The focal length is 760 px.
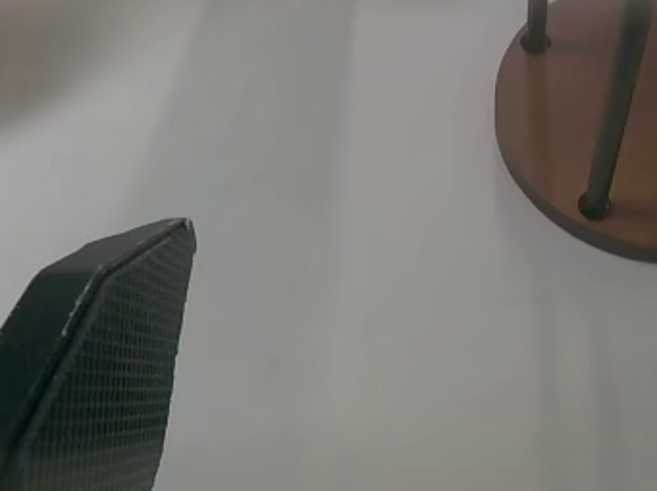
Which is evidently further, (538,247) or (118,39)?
(118,39)

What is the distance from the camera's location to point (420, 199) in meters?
0.242

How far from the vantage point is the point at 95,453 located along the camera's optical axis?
0.237ft

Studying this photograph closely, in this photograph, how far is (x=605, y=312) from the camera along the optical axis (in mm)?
218

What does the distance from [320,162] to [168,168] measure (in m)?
0.052

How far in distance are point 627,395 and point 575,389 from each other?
0.014m

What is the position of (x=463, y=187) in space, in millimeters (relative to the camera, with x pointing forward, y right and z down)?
(241, 43, -19)

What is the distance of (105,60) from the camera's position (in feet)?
0.941

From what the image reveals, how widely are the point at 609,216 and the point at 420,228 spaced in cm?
5.7

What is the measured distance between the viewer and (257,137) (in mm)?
261

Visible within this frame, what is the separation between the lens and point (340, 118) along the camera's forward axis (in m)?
0.259

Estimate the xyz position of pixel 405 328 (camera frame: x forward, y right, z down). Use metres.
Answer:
(0.226, 0.023, 0.024)

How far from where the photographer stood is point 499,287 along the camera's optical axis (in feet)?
0.742

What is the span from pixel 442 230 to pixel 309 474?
0.081m

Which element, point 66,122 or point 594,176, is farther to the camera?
point 66,122

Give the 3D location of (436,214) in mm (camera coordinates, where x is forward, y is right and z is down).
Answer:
(239, 34, -10)

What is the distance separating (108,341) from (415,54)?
212 mm

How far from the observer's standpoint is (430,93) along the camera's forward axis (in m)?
0.258

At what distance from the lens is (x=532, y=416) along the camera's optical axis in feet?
0.688

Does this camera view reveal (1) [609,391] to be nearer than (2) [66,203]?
Yes

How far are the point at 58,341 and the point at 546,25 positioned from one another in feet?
0.715
